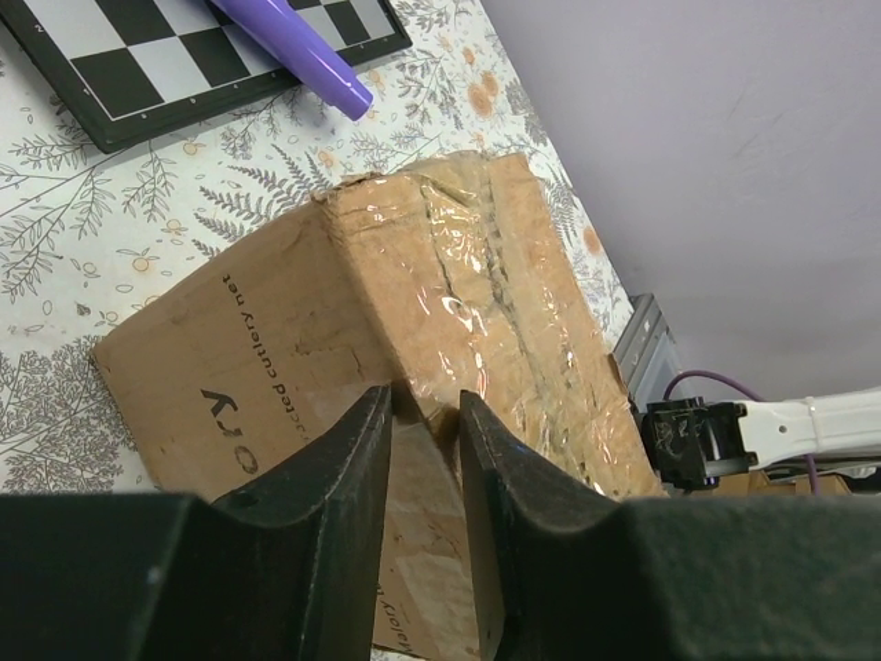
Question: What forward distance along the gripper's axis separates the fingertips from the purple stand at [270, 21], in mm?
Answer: 301mm

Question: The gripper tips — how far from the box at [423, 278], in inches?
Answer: 1.4in

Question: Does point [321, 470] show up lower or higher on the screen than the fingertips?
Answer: lower

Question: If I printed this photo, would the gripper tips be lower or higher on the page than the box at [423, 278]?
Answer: lower

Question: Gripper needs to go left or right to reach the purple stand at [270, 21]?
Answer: left

